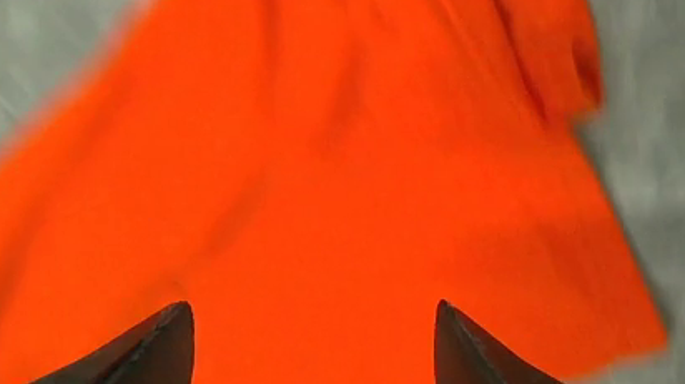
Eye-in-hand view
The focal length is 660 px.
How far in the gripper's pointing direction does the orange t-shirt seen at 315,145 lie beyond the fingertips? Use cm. Around 13.5 centimetres to go.
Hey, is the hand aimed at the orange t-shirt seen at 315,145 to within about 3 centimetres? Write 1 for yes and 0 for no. 0
